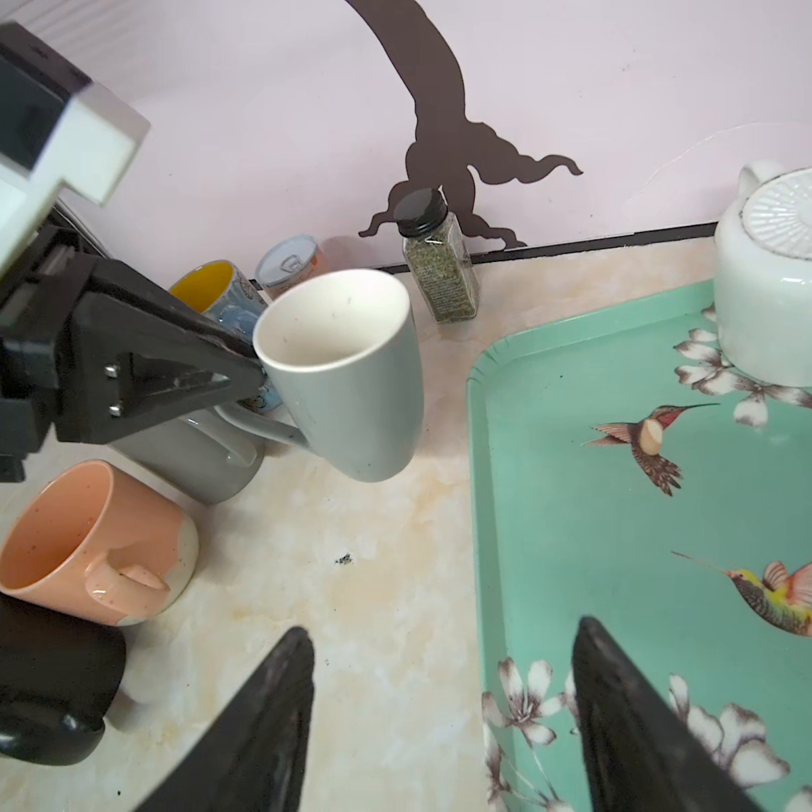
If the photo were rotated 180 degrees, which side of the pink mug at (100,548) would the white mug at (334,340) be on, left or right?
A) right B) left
B
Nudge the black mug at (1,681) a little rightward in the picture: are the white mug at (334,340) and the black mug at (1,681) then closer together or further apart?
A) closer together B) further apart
A
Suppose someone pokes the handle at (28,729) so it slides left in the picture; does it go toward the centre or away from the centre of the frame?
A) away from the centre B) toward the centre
A
